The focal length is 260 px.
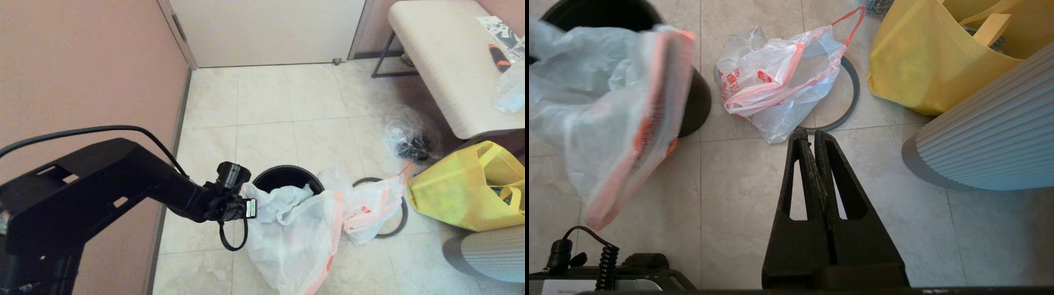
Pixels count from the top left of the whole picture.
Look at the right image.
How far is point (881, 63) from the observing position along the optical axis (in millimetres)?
640

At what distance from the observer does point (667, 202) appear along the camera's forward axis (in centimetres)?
65.1

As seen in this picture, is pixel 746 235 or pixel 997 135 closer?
pixel 997 135

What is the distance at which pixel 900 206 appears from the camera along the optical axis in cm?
64.4

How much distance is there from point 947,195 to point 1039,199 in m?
0.24

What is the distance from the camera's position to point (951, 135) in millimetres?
459

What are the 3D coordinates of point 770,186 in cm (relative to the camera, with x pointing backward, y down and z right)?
(-65.4, 9.5, -5.0)

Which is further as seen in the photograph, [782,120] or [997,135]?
[782,120]

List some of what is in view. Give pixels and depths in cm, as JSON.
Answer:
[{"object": "full trash bag", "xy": [776, 81], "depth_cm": 55.0}]

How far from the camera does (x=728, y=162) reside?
26.39 inches

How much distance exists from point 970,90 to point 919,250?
1.247 ft

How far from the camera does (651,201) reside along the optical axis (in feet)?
2.14

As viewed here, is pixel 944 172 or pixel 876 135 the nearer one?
pixel 944 172

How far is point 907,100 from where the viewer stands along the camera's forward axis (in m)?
0.61

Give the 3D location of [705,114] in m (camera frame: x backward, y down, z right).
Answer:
(-0.672, -0.086, -0.218)

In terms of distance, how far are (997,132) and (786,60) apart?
392mm

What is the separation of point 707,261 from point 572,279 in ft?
0.90

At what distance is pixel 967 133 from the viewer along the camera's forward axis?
425 mm
